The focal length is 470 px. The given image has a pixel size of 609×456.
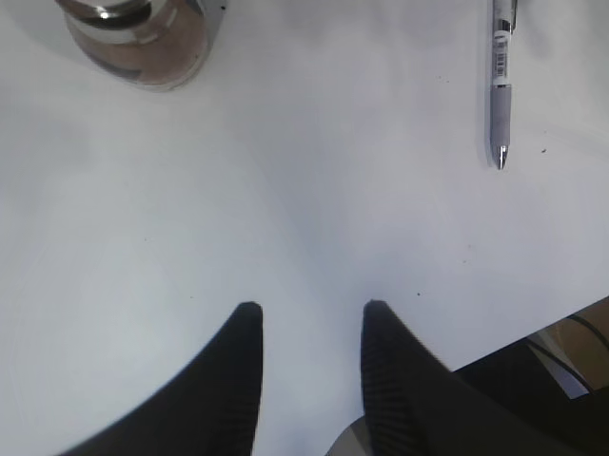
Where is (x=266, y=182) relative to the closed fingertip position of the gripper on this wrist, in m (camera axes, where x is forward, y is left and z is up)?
(0.177, 0.026, 0.050)

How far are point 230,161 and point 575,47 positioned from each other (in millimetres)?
246

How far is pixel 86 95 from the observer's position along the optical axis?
268 millimetres

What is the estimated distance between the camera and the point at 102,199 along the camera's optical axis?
28.1 centimetres

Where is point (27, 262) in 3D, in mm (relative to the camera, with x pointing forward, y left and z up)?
(279, 164, -30)

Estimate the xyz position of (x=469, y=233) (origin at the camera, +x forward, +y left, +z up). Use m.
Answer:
(0.333, -0.117, -0.015)

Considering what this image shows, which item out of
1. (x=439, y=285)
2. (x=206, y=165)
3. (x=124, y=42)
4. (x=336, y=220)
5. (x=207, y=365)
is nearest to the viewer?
(x=207, y=365)

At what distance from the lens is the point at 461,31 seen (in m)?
0.304

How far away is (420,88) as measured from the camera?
0.306m

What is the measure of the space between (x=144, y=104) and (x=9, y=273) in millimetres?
128

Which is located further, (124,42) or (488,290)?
(488,290)

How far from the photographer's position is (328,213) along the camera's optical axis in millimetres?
310

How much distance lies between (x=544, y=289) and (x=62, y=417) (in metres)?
0.346

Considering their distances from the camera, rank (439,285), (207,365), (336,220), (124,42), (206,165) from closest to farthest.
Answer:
1. (207,365)
2. (124,42)
3. (206,165)
4. (336,220)
5. (439,285)

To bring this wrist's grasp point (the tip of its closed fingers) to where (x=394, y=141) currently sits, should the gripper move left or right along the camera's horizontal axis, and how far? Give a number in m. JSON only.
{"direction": "right", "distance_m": 0.057}

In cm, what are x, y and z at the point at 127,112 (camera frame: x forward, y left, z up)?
(27.4, 10.3, 5.8)

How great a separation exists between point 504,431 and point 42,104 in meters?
0.280

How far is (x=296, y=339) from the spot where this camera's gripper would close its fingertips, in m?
0.209

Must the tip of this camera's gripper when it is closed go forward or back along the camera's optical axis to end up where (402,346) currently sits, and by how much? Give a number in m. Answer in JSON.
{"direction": "back", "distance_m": 0.027}

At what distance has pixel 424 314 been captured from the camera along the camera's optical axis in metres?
0.338

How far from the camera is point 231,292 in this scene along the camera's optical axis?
307mm

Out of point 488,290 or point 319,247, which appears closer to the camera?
point 319,247

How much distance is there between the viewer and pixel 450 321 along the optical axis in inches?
13.53

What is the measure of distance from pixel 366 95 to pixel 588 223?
19.7 cm

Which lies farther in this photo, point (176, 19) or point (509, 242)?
point (509, 242)

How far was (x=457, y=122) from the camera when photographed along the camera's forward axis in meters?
0.315

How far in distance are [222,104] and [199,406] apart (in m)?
0.233
